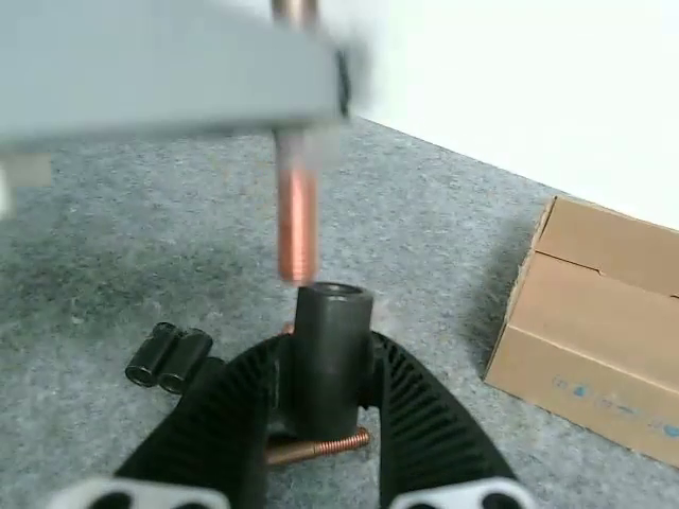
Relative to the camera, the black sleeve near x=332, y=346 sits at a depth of 11.0 cm.
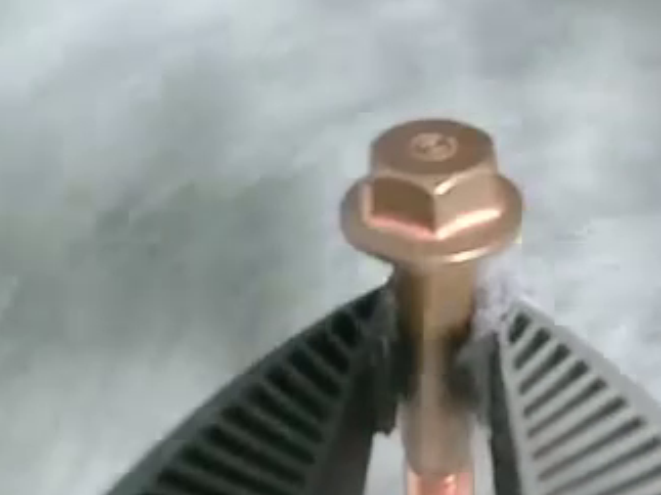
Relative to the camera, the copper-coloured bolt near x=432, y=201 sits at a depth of 11.3 cm.
